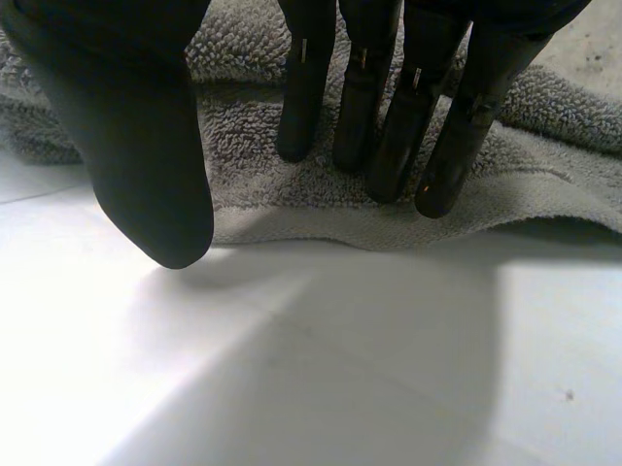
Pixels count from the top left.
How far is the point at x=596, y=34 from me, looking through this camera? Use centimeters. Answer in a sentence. The distance from the camera to the point at x=596, y=34 is 45.2 cm.
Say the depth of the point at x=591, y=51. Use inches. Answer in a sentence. From the lens, the point at x=591, y=51 is about 18.1 in away.
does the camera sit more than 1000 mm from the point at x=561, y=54 no
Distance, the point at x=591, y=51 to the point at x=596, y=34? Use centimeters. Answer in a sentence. The distance separating the point at x=591, y=51 and the point at x=596, y=34 is roughly 1.9 cm.
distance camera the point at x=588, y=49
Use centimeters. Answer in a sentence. In this image, the depth of the point at x=588, y=49 is roughly 46.1 cm.
